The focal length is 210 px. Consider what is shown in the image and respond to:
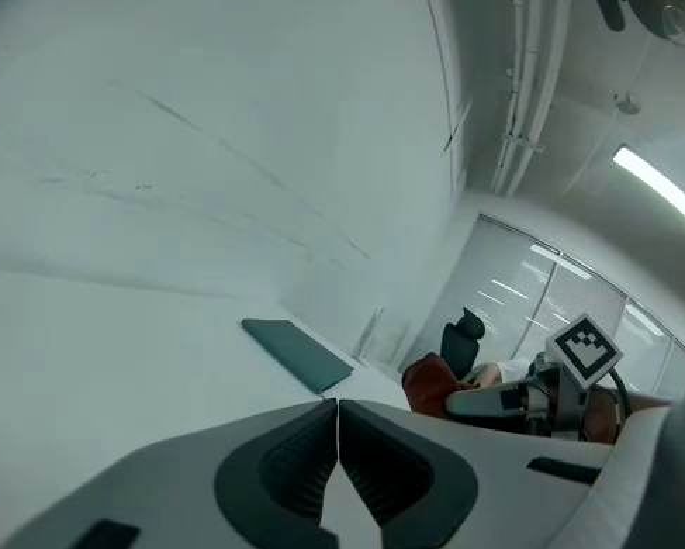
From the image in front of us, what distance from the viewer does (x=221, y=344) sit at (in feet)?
1.050

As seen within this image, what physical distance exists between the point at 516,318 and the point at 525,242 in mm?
976

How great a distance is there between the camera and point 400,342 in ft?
6.076

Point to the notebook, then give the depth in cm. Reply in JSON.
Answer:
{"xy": [297, 354], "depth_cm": 39.5}

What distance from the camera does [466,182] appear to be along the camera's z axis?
2640 mm

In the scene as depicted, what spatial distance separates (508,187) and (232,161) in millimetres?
3139

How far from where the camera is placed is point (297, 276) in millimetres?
726

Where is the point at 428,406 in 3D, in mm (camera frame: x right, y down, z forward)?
(103, 154, 213)

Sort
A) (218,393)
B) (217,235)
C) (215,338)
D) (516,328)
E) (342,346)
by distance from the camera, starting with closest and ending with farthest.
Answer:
1. (218,393)
2. (215,338)
3. (217,235)
4. (342,346)
5. (516,328)

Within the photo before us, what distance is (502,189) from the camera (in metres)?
2.400

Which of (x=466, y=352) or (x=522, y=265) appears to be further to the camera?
(x=522, y=265)

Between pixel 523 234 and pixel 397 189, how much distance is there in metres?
2.357

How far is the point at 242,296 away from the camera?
0.560m

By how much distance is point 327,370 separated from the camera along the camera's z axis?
1.271 feet

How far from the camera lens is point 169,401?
164 mm

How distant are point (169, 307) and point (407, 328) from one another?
1.835 m

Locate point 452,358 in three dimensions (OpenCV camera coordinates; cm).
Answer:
(84.0, 61.9, 143.1)

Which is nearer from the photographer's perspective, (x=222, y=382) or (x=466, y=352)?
(x=222, y=382)
